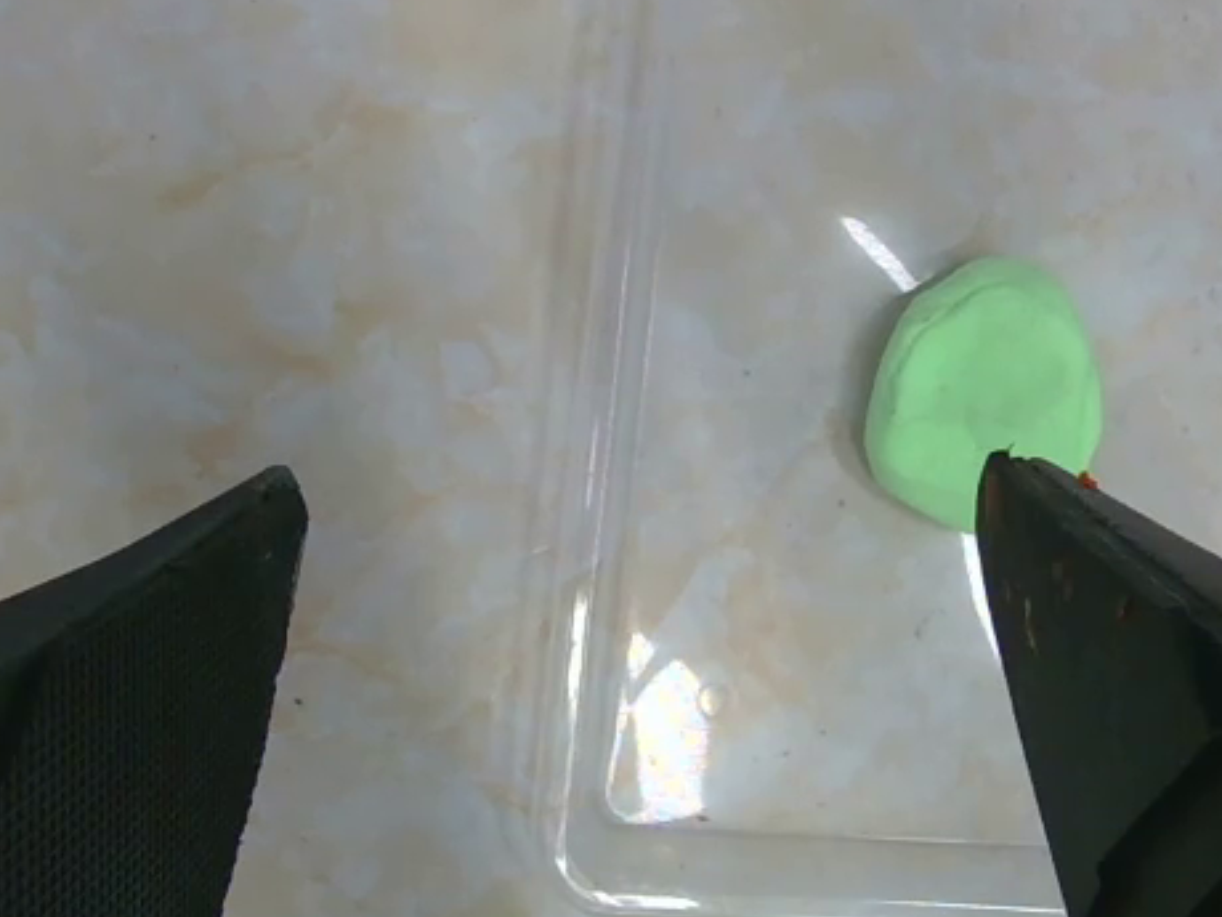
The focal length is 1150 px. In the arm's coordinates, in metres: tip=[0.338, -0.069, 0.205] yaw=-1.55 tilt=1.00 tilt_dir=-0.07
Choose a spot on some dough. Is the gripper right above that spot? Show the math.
Dough: pixel (986, 386)
Where the gripper would land: (565, 489)
Error right in the picture ≈ 0.120 m
Error up in the picture ≈ 0.031 m
Picture right, in the arm's axes = (cos(yaw), sin(yaw)) = (cos(-1.55), sin(-1.55)) = (0.021, -1.000)
Picture up, in the arm's axes = (-sin(yaw), cos(yaw)) = (1.000, 0.021)
Move = error right × picture right + error up × picture up = 0.120 × (0.021, -1.000) + 0.031 × (1.000, 0.021) = (0.034, -0.119) m
Target = tip + move = (0.338, -0.069) + (0.034, -0.119) = (0.372, -0.188) m
Distance to move = √(0.034² + (-0.119)²) = 0.124 m
Lined up (within 0.02 m)? 0.124 ≥ 0.02, so no
